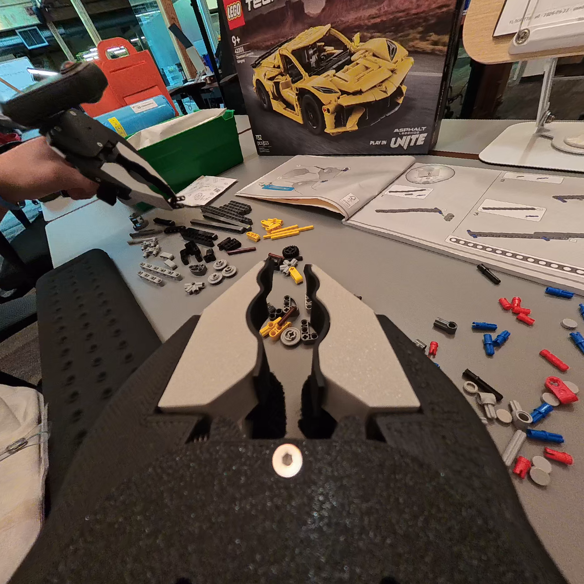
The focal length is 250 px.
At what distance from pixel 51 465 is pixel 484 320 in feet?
1.110

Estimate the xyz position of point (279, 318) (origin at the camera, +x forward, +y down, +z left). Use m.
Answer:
(0.234, 0.025, 0.011)

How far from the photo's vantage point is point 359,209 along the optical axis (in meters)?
0.340

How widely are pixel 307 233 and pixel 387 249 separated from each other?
10.9 centimetres

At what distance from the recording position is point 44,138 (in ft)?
1.045

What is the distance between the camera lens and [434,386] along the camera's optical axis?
0.068 meters

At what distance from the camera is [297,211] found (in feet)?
1.257

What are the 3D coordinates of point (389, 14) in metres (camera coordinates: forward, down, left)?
(0.335, -0.379, -0.133)

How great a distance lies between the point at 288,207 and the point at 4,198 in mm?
385

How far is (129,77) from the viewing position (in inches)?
42.17

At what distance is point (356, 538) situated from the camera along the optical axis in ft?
0.132

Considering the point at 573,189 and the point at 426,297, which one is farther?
the point at 573,189

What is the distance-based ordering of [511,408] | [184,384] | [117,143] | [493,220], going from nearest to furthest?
1. [184,384]
2. [511,408]
3. [493,220]
4. [117,143]

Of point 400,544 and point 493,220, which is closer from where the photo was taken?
point 400,544

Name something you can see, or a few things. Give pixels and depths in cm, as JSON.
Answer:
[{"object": "open manual", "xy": [442, 202], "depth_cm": 31.1}]

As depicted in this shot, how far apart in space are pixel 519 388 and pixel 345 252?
19.2cm

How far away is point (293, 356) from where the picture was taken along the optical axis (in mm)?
212

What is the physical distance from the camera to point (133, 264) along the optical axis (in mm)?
373
